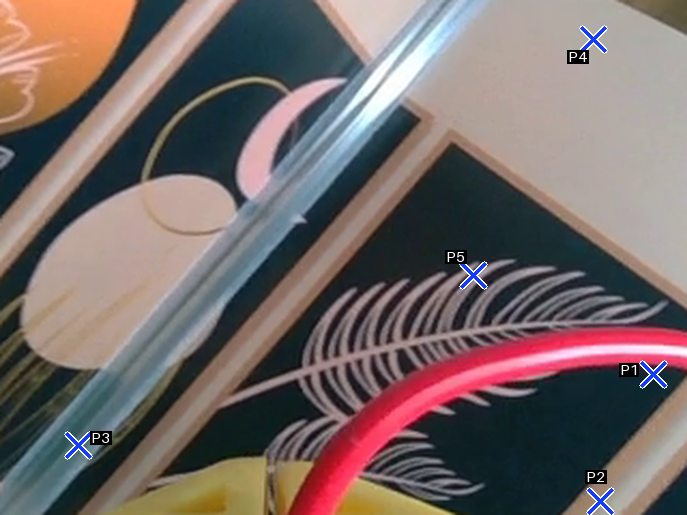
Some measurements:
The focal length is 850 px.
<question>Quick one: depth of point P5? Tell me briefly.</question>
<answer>Measured from the camera, point P5 is 0.835 metres away.</answer>
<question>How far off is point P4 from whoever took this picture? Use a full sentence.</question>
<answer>The z-distance from the camera to point P4 is 0.852 metres.</answer>
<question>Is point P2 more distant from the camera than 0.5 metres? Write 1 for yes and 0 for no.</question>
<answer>1</answer>
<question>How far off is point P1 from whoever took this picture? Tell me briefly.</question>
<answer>Point P1 sits 0.752 metres from the camera.</answer>
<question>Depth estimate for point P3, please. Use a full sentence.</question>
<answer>The distance from the camera to point P3 comes out to 0.926 metres.</answer>
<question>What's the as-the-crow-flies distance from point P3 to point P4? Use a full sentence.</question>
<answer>distance from point P3 to point P4 is roughly 0.687 metres</answer>
